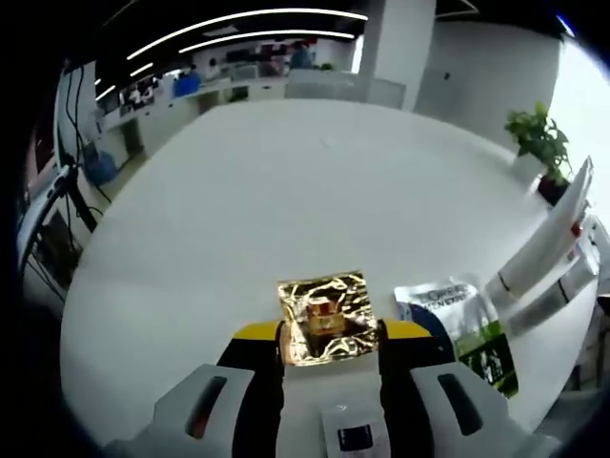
### How far away from the viewer does point [327, 357] sit? (in inches)
Approximately 4.4 inches.

### How far is point [348, 335] from where the picture was taken? (in inches)
Approximately 4.6 inches.

### Camera-to-point [426, 270] range? (in inches)
Approximately 7.4 inches.

### Give me the range from the camera to point [385, 159]. (in inches)
Approximately 13.8 inches.

